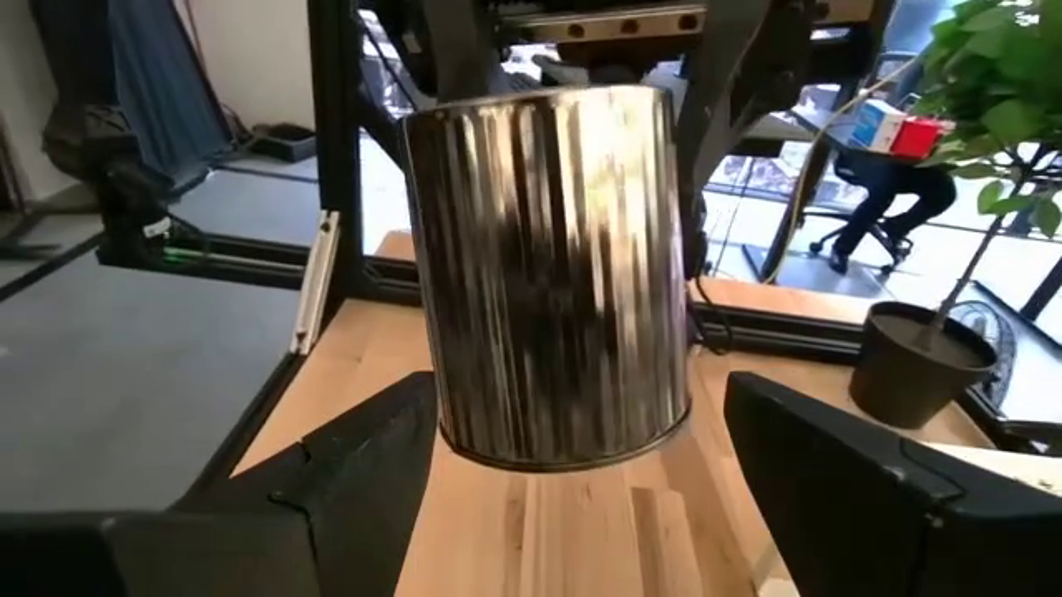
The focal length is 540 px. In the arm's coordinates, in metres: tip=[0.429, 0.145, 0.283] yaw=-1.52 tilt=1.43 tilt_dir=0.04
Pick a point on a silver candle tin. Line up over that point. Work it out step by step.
Silver candle tin: at (548, 274)
Going straight down, the gripper lands at: (589, 417)
Gap right in the picture ≈ -0.011 m
Gap up in the picture ≈ 0.011 m
Picture right, in the arm's axes = (cos(yaw), sin(yaw)) = (cos(-1.52), sin(-1.52)) = (0.051, -0.999)
Picture up, in the arm's axes = (-sin(yaw), cos(yaw)) = (0.999, 0.051)
Move = gap right · picture right + gap up · picture up = -0.011 · (0.051, -0.999) + 0.011 · (0.999, 0.051) = (0.010, 0.012) m
Target = tip + move = (0.429, 0.145) + (0.010, 0.012) = (0.439, 0.157) m
Length of the move = √(0.010² + 0.012²) = 0.016 m
Lined up before moving (within 0.02 m)? 0.016 < 0.02, so yes
